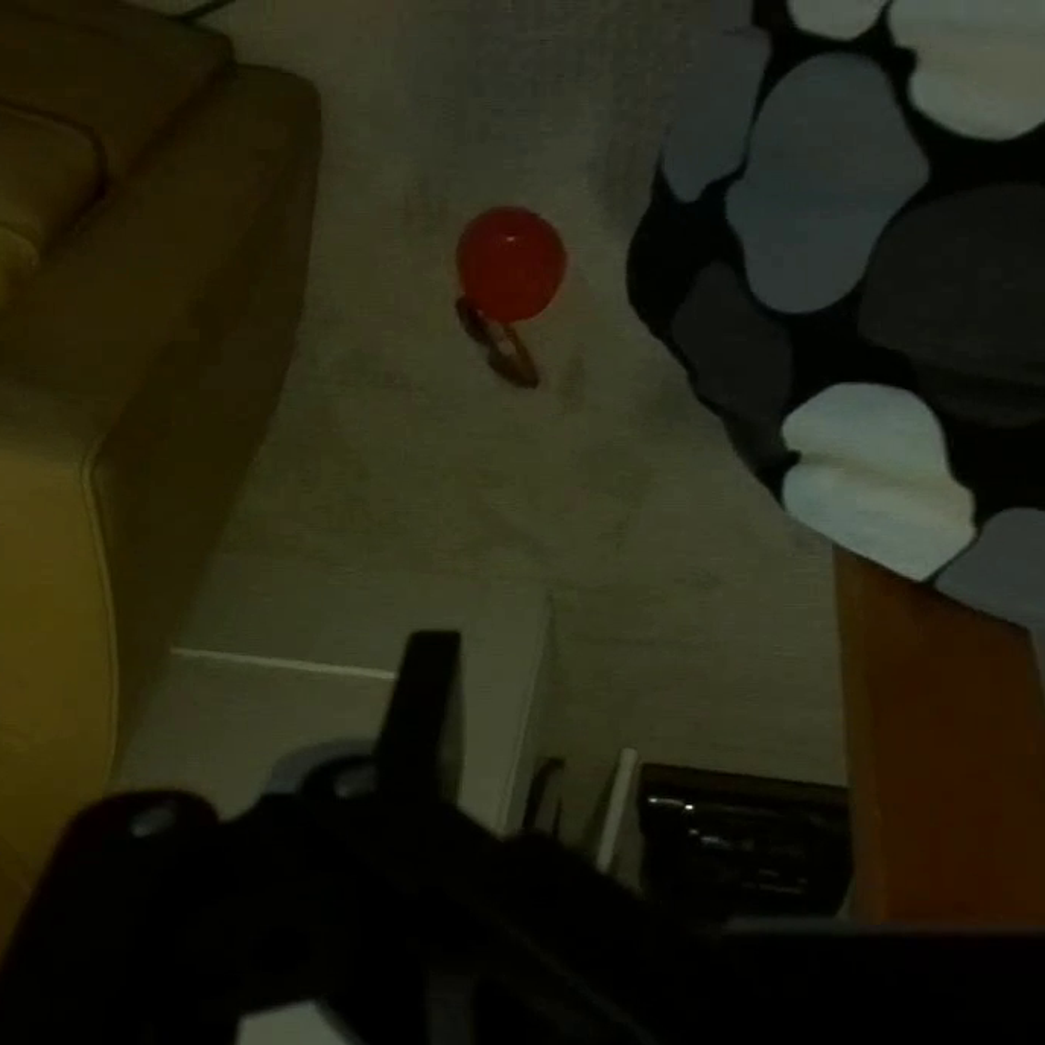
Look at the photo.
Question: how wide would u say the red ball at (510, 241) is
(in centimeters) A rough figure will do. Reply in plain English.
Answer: Somewhere near 12cm.

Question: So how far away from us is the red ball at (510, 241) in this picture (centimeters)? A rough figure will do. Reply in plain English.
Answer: That's 118cm.

